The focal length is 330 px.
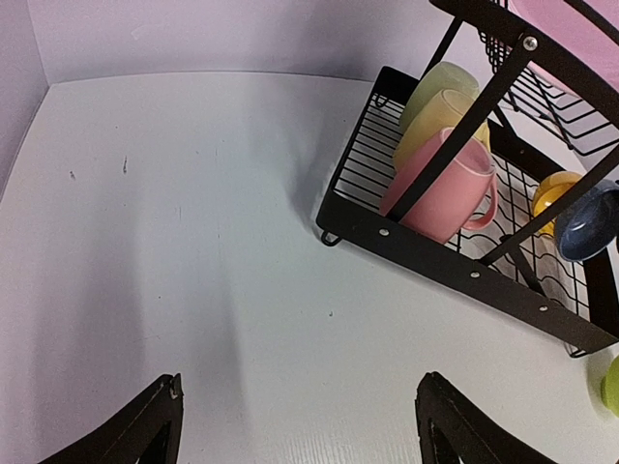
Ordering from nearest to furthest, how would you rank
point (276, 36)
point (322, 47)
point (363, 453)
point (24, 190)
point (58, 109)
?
point (363, 453), point (24, 190), point (58, 109), point (276, 36), point (322, 47)

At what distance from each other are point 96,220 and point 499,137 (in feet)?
1.762

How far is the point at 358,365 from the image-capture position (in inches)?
10.19

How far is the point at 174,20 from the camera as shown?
37.9 centimetres

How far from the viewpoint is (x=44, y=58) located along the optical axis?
344mm

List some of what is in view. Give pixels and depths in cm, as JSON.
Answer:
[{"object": "dish rack", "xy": [435, 255], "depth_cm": 26.9}]

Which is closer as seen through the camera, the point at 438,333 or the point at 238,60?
the point at 438,333

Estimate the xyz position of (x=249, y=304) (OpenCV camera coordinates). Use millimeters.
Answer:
(-43, 66, 269)

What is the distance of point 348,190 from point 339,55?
0.933 feet

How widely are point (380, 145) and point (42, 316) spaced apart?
1.400ft

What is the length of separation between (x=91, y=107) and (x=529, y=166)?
2.134 ft

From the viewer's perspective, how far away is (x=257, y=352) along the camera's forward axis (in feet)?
0.817

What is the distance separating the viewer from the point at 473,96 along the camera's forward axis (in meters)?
0.325

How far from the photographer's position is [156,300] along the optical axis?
0.252 meters

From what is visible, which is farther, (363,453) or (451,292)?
(451,292)

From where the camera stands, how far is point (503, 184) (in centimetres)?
41.6

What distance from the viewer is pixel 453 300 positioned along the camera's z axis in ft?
1.033

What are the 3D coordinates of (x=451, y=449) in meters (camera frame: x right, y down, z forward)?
(0.043, 0.064, 0.073)
